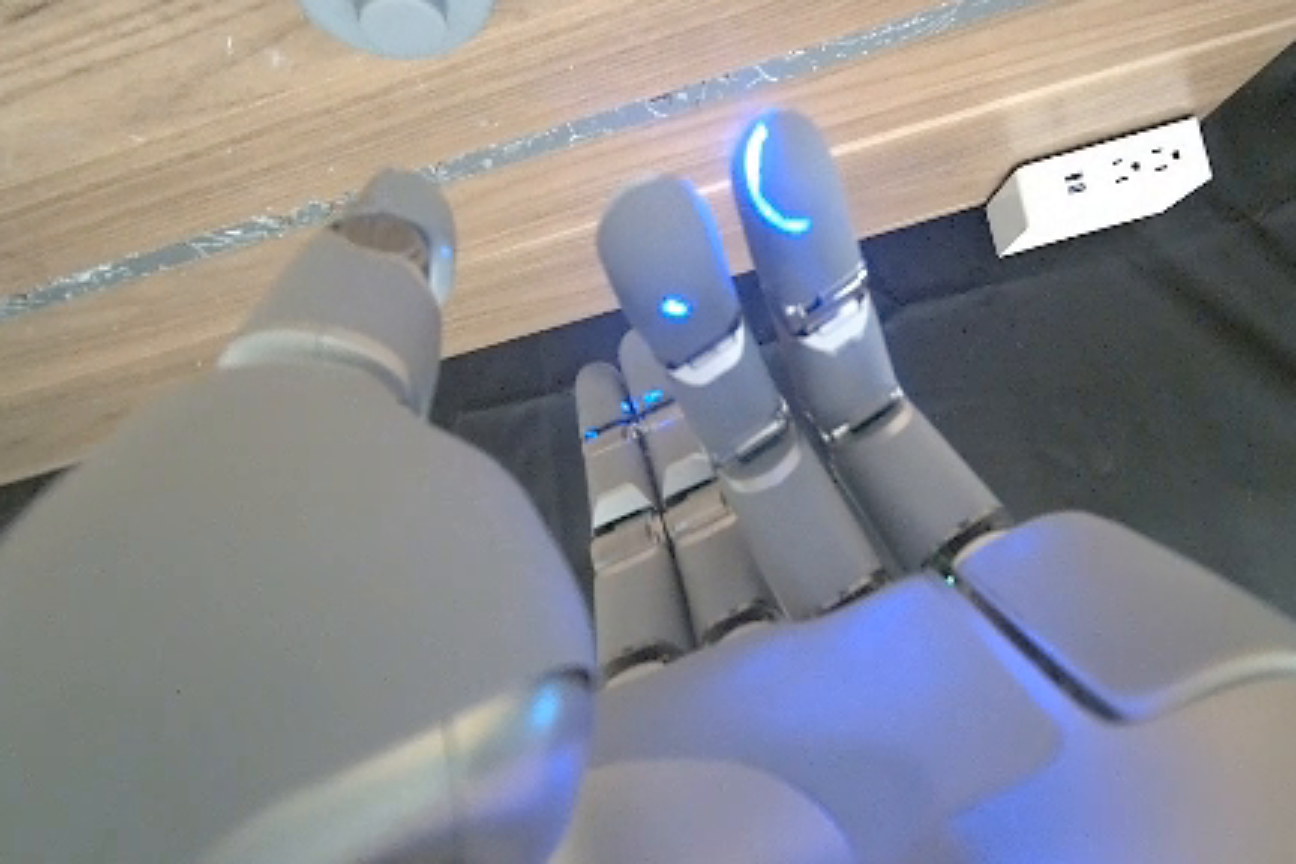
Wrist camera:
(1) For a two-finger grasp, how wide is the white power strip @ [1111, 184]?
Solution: 6.5 cm
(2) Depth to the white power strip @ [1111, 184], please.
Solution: 50.4 cm
